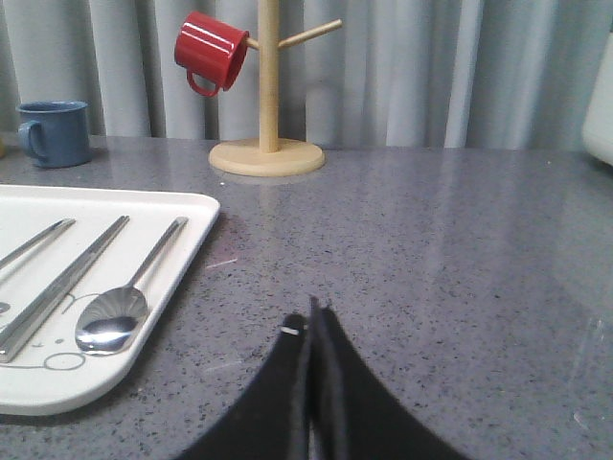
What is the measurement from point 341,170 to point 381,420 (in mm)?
520

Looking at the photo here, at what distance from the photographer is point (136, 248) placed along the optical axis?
14.37 inches

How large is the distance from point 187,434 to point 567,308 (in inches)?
9.66

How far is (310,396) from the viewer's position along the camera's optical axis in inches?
3.58

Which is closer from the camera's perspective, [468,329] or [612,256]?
[468,329]

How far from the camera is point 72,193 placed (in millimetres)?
448

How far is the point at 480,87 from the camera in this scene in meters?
0.68

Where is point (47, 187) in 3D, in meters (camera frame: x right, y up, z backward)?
(-0.243, 0.030, -0.452)

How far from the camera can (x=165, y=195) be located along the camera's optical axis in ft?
1.45

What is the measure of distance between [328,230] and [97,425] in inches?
9.61

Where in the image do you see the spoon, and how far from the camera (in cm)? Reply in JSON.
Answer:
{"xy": [116, 319], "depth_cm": 26.5}

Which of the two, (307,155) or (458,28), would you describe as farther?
(458,28)

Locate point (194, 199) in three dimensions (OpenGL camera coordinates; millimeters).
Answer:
(-101, 18, -439)

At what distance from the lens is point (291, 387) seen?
80mm

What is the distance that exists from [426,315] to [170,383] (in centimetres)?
15.6

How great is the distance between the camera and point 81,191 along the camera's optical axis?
447 millimetres

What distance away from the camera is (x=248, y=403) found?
0.247 ft

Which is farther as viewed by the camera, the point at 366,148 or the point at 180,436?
the point at 366,148
